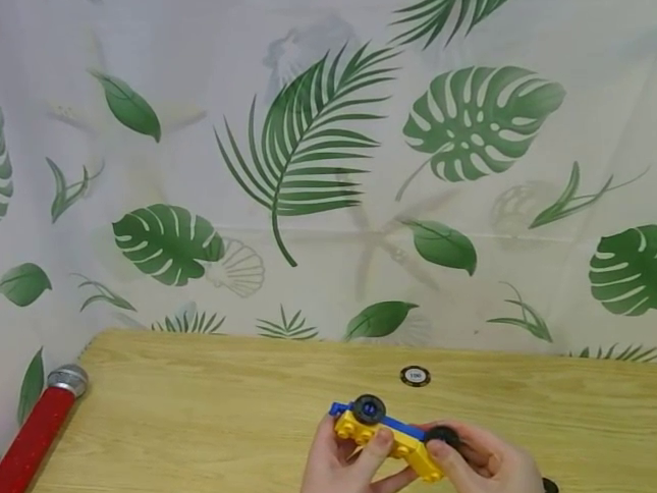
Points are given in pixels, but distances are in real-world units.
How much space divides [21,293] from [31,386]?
137mm

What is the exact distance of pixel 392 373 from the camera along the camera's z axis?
0.701 metres

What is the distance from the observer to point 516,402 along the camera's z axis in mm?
659

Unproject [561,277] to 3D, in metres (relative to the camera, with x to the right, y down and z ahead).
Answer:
(0.282, 0.044, 0.660)

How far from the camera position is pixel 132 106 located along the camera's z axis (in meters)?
0.570

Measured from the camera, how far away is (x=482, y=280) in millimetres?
682

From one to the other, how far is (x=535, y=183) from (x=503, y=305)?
0.619 feet

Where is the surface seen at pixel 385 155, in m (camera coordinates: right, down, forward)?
(0.061, -0.108, 0.592)

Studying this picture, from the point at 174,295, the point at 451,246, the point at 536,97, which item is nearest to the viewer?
the point at 536,97

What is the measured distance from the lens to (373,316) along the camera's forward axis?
72.8 centimetres

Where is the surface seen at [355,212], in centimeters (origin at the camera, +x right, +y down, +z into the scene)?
(3.2, -4.3, 64.4)

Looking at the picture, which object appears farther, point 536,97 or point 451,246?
point 451,246

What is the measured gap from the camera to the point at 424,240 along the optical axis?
0.654 m

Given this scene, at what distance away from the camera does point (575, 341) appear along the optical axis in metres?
0.712

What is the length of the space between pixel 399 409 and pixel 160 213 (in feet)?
1.332

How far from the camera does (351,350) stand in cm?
74.0

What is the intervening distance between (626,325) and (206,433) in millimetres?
551

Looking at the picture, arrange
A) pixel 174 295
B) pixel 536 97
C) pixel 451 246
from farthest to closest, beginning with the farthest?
1. pixel 174 295
2. pixel 451 246
3. pixel 536 97

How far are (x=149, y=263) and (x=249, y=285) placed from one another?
0.143 metres

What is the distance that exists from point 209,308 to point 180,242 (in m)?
0.128

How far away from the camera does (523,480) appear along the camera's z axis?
372mm

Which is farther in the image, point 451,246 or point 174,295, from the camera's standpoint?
point 174,295
